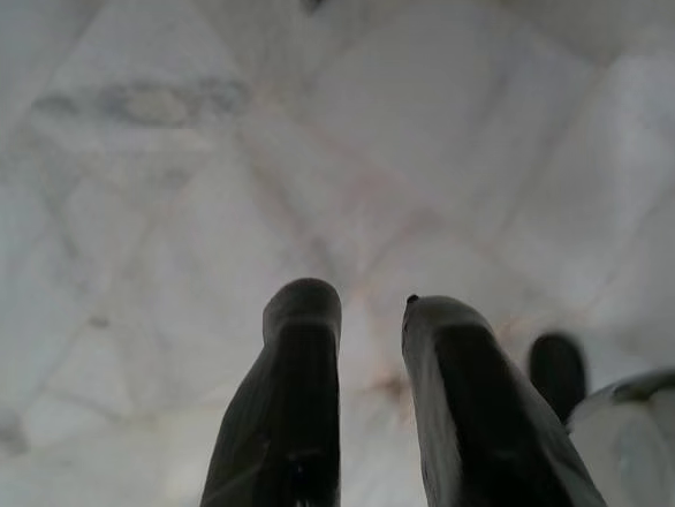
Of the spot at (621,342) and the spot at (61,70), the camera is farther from the spot at (61,70).
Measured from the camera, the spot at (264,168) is 67.5 cm away.
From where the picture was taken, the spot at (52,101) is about 82.1 cm away.
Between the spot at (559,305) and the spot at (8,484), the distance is 89.7 cm.
